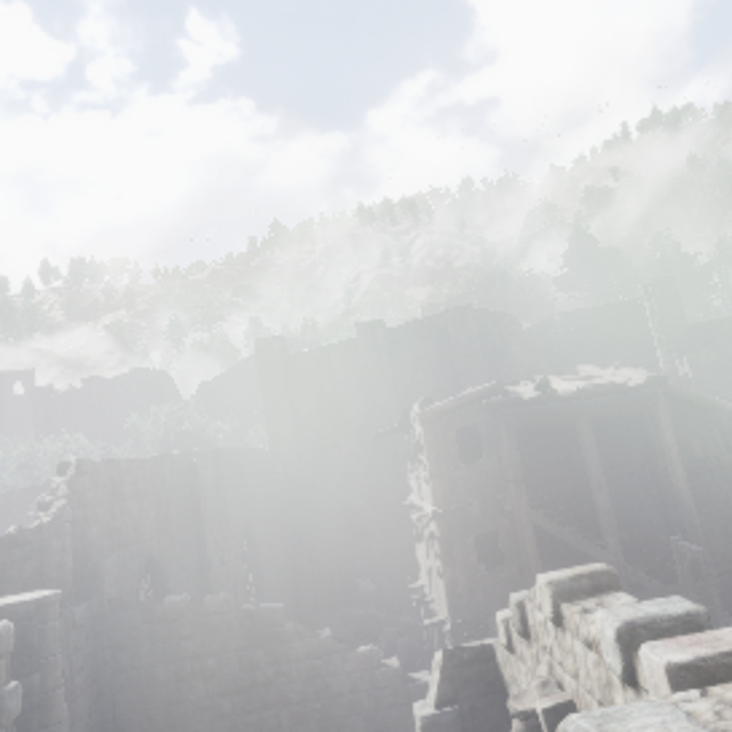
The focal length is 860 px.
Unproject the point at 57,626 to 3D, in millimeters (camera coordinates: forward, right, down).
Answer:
(19066, -6230, 5136)

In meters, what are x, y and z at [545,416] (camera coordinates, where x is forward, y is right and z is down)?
(24.57, 5.11, 1.34)

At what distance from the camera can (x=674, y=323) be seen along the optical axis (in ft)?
139

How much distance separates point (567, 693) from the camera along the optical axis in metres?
9.57

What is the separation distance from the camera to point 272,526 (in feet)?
125

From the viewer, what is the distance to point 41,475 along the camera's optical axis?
59.6m

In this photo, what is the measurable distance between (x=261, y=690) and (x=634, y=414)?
43.0 feet

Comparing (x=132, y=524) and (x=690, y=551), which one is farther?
(x=132, y=524)

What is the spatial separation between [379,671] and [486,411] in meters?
7.16

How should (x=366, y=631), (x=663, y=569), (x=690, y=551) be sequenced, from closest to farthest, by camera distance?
(x=690, y=551)
(x=663, y=569)
(x=366, y=631)

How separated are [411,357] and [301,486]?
25.1ft

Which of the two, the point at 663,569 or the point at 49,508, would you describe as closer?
the point at 49,508

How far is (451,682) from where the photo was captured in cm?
1452

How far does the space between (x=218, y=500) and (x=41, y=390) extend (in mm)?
41840

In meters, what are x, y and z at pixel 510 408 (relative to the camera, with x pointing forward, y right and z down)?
(24.74, 4.16, 1.12)

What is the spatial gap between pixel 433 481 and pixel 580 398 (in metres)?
4.76

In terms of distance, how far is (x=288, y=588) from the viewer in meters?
39.1

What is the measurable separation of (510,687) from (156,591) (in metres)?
17.1

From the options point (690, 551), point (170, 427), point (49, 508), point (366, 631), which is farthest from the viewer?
point (170, 427)

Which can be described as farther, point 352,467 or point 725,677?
point 352,467

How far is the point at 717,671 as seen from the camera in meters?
5.90

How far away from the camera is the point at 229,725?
76.4 ft

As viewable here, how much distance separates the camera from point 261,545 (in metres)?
36.8
